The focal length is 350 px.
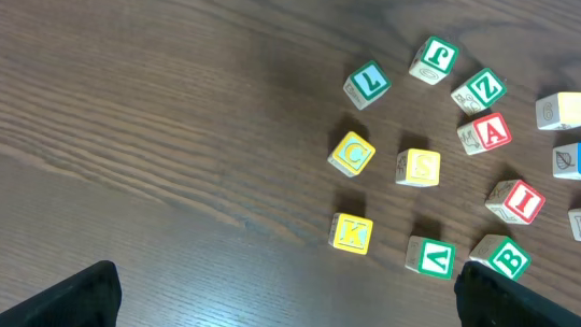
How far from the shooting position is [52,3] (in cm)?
35.3

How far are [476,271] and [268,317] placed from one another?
27.1 centimetres

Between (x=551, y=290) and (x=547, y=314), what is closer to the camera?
(x=547, y=314)

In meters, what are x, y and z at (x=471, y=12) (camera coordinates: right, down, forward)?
(0.194, -0.161, 0.371)

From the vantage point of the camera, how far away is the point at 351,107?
352mm

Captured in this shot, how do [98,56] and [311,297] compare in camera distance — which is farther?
[98,56]

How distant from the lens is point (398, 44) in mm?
362

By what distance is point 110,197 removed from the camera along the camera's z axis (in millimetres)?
330

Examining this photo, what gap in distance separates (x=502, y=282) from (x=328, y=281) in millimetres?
265

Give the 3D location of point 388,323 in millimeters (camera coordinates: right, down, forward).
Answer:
(91, 149, 326)

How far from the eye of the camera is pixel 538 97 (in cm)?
36.1

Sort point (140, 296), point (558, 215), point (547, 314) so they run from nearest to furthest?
point (547, 314) → point (140, 296) → point (558, 215)

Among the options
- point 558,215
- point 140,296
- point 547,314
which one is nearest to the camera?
point 547,314

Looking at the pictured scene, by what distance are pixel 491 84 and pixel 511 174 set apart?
94mm

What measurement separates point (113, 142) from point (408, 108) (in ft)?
0.97

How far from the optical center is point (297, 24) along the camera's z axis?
0.36 metres

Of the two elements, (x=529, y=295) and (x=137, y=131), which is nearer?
(x=529, y=295)

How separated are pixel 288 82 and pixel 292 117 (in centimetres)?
3.7

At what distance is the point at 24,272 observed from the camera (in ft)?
1.04

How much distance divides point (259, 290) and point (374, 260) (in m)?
0.11

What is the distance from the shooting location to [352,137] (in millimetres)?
316

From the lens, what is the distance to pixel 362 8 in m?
0.37

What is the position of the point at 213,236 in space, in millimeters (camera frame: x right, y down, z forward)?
(-73, 68, 330)
